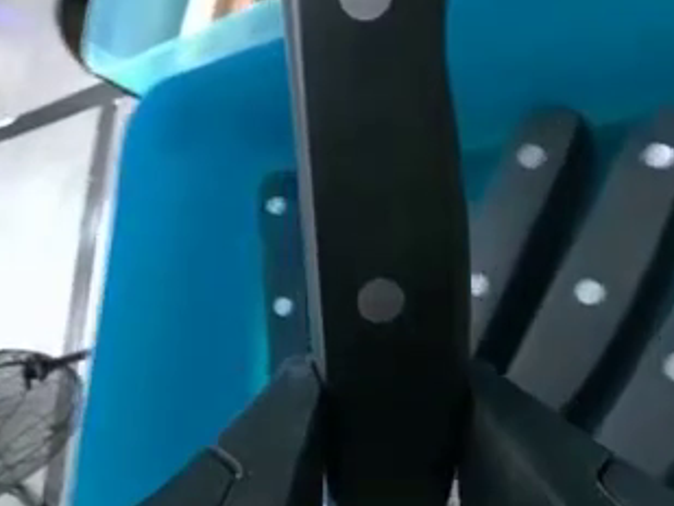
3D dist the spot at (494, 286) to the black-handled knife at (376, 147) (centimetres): 9.9
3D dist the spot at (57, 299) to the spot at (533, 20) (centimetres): 185.4
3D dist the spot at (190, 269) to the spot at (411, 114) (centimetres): 15.3
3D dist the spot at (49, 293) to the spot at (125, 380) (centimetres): 182.5
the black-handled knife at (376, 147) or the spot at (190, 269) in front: black-handled knife at (376, 147)
